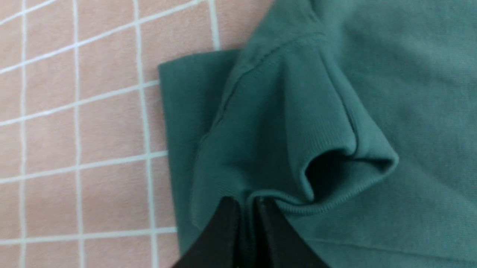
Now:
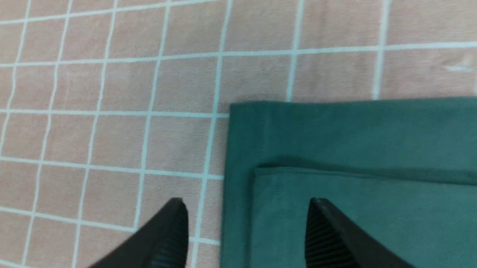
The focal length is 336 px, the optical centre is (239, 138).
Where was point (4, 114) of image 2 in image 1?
out of view
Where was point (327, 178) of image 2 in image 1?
hidden
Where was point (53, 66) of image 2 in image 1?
out of view
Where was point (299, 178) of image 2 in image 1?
hidden
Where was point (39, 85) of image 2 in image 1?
out of view
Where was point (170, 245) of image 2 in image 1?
on the gripper
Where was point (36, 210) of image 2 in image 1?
out of view
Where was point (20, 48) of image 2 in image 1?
out of view
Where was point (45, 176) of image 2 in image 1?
out of view
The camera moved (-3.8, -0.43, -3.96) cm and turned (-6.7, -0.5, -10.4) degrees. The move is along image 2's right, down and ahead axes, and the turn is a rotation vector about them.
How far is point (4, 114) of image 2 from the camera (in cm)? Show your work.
Match in image 1: out of view, so can't triangulate
Estimated depth ≈ 28.6 cm
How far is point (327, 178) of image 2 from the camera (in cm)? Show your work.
Match in image 1: hidden, so can't triangulate
Estimated depth ≈ 18.1 cm
